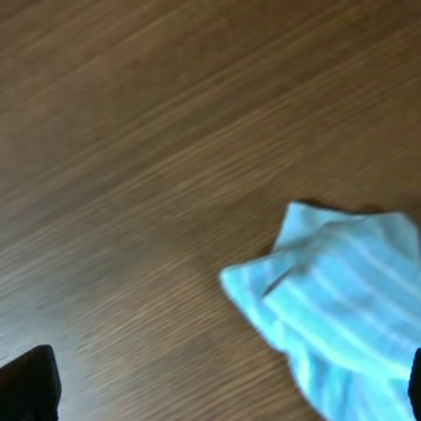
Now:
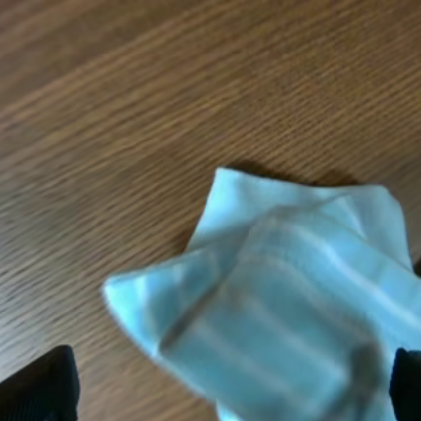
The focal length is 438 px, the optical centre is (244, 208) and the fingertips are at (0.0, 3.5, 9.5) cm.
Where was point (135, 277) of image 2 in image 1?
[240, 267]
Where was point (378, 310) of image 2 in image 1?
[390, 282]
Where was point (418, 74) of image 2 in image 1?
out of view
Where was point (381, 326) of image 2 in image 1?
[392, 293]
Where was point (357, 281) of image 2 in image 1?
[378, 266]
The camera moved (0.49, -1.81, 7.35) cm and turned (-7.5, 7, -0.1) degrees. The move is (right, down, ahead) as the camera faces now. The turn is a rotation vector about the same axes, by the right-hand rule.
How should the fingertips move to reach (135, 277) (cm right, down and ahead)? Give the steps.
In image 1: (240, 267)
Lens distortion: small
Corrected for the turn = (240, 267) rotated by (7.5, -7, 0.1) degrees = (186, 209)
Shift in y = 209 - 277 = -68 px
Pixels from centre = 209 - 208 = 1 px
Depth = (focal length · move down - pixels from centre · move ahead) / shift = (438 · (-1.81) - 1 · 7.35) / (-68) = (-792.78 - 7.35) / (-68) = -800.13 / (-68) = 11.8 cm
Right of the camera = (x - centre x) · depth / focal length = (135 - 244) · 11.8 / 438 = -2.9 cm
Down from the camera = (y - centre y) · depth / focal length = (277 - 208) · 11.8 / 438 = 1.9 cm
From the fingertips = (right, down, depth) - fingertips = (-2.9, 1.9, 11.8) - (0.0, 3.5, 9.5) = (-2.9, -1.6, 2.3) cm
Between the fingers? no
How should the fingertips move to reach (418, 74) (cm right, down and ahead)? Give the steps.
In image 1: out of view, so can't triangulate
Depth ≈ 15.1 cm
Right of the camera = (x - centre x) · depth / focal length = (418 - 244) · 15.1 / 438 = 6.0 cm
Down from the camera = (y - centre y) · depth / focal length = (74 - 208) · 15.1 / 438 = -4.6 cm
From the fingertips = (right, down, depth) - fingertips = (6.0, -4.6, 15.1) - (0.0, 3.5, 9.5) = (6.0, -8.1, 5.6) cm
Between the fingers? no
